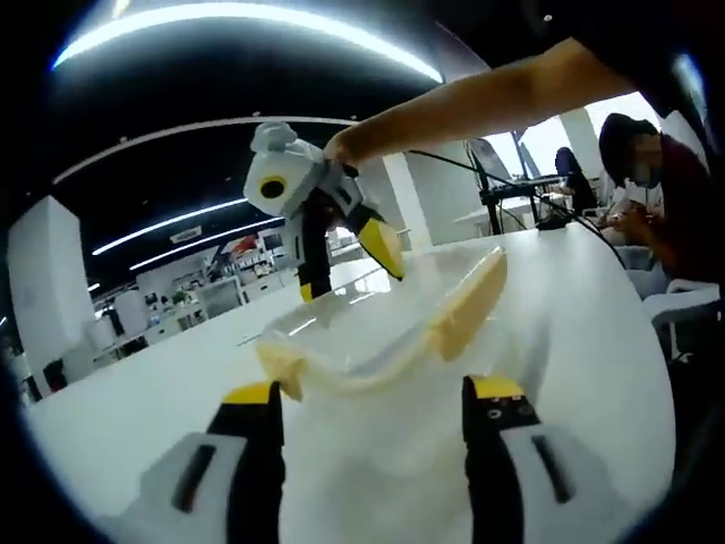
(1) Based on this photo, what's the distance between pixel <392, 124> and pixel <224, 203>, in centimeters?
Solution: 546.1 centimeters
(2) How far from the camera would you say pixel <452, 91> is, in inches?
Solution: 8.3 inches
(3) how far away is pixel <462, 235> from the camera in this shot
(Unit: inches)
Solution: 198.3 inches
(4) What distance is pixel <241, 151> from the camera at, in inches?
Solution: 118.9 inches
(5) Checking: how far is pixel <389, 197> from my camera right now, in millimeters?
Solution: 4636 millimeters
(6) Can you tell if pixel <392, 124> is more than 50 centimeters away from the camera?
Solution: No
